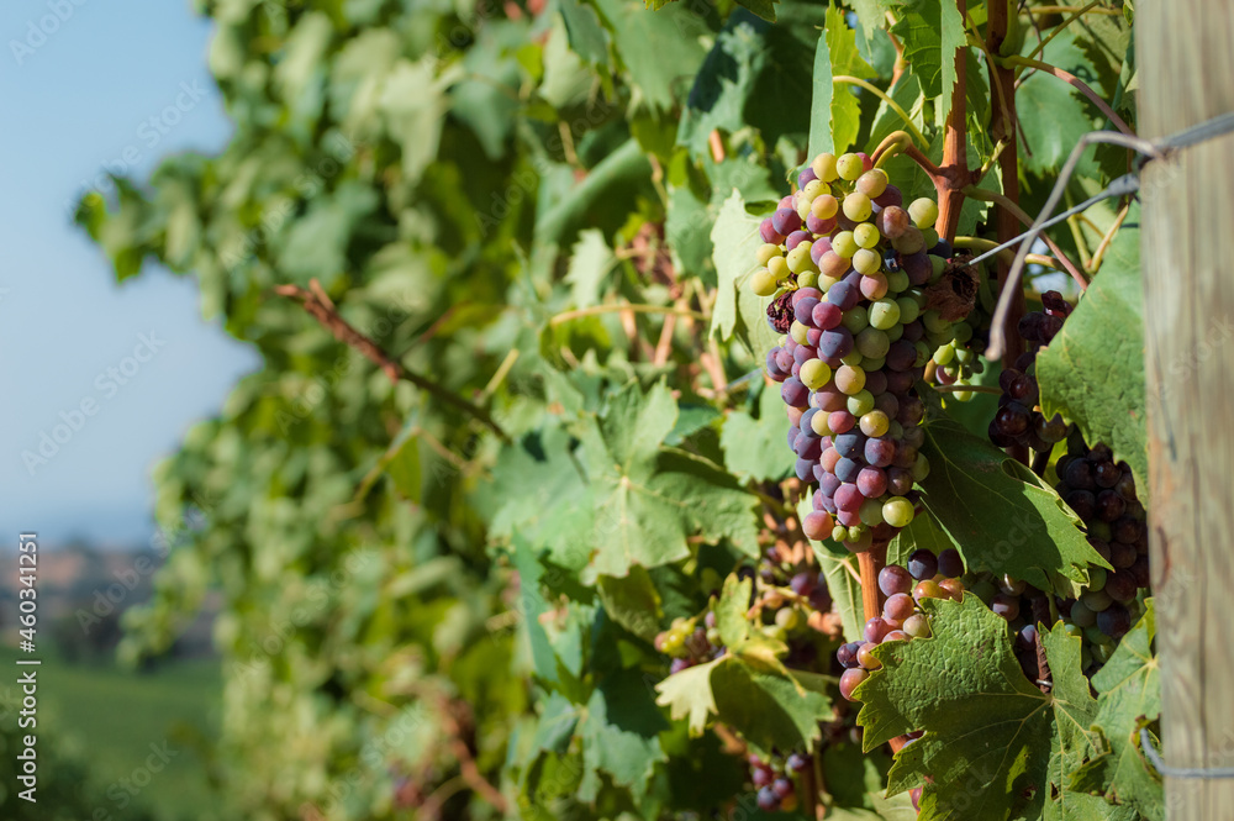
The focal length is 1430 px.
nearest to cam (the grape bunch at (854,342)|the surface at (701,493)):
the grape bunch at (854,342)
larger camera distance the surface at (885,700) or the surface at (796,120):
the surface at (796,120)
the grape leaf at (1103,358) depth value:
609 mm
